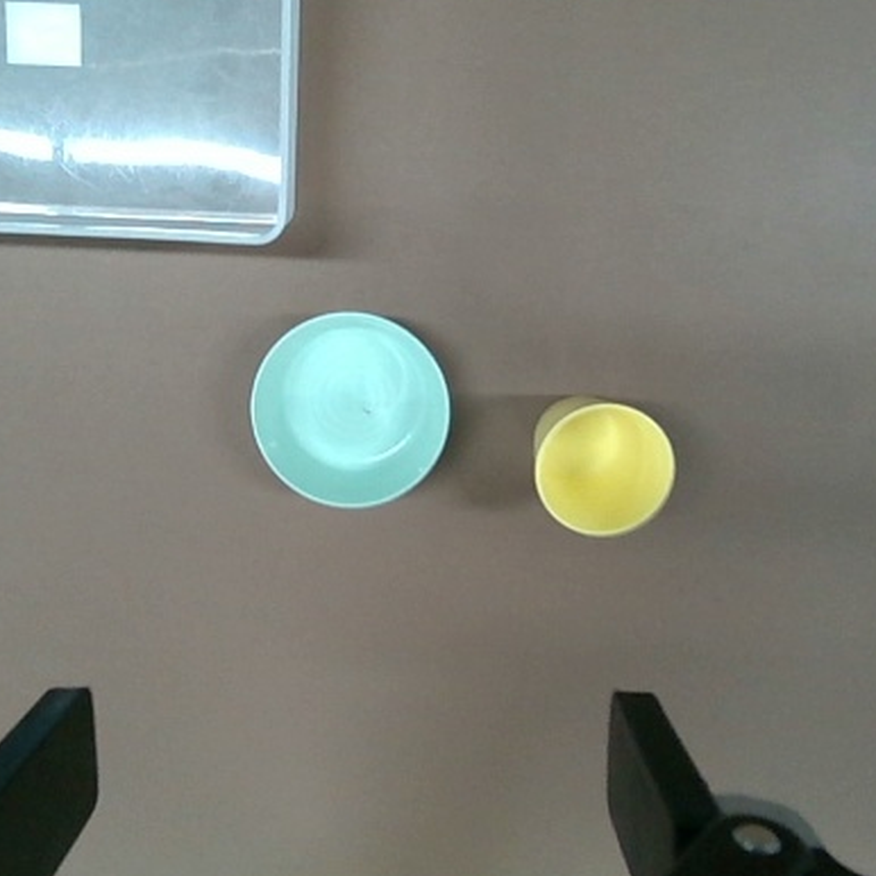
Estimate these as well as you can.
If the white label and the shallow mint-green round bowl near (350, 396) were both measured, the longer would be the shallow mint-green round bowl.
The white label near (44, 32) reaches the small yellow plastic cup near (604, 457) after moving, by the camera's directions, 34.1 cm right, 25.8 cm down and 1.0 cm forward.
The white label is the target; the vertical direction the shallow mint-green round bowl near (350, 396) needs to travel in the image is up.
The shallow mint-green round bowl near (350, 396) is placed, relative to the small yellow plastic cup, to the left in this shot.
